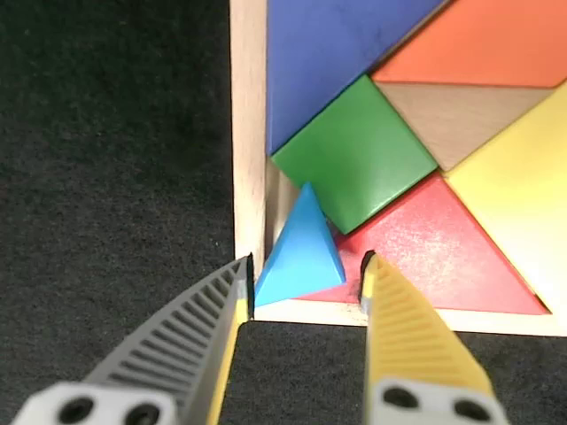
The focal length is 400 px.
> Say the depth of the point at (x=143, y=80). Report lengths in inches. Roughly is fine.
5 in
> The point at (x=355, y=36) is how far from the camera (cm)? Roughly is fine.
11 cm
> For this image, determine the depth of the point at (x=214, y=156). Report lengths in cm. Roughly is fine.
13 cm
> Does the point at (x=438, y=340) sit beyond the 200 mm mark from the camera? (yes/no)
no
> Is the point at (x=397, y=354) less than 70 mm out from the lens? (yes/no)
no
